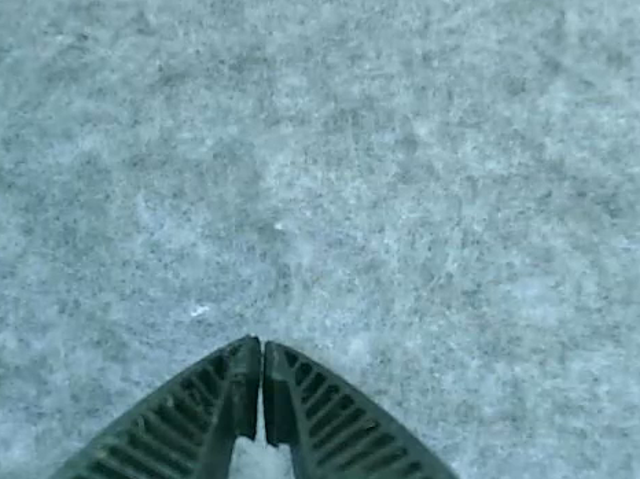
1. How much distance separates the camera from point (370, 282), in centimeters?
15.2 cm
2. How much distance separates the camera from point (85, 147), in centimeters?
16.5 cm
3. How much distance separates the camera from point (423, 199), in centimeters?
15.8 cm
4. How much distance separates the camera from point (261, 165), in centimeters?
16.2 cm
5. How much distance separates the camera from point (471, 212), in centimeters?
15.6 cm
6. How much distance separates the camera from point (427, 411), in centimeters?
14.3 cm
